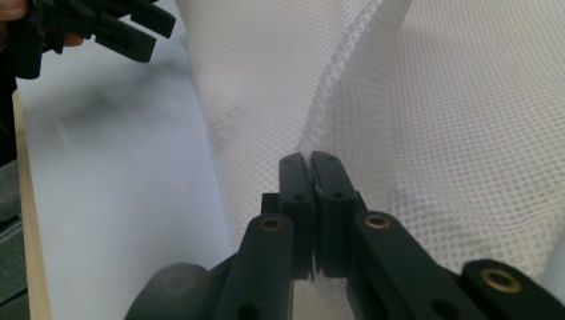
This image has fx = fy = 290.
[request] What's the z-distance of the spot at pixel [80, 187] from the camera?
A) 0.249 m
B) 0.418 m
[reply] A) 0.249 m
[request] The spot at pixel [492, 164] is how far from the camera?
A) 0.081 m
B) 0.163 m
[reply] B) 0.163 m
[request] Roughly how much farther back than the spot at pixel [248, 254] is the spot at pixel [115, 200]?
A) 0.167 m
B) 0.095 m
[reply] A) 0.167 m
[request] Range to the spot at pixel [164, 52]?
A) 0.206 m
B) 0.364 m
[reply] B) 0.364 m
[request] Can you tell me which is farther away, the spot at pixel [507, 26] or the spot at pixel [333, 274]?
A) the spot at pixel [333, 274]
B) the spot at pixel [507, 26]
[reply] B) the spot at pixel [507, 26]
[request] what's the real distance the spot at pixel [507, 26] to the spot at pixel [115, 200]
A) 0.611 m
B) 0.329 m
[reply] B) 0.329 m
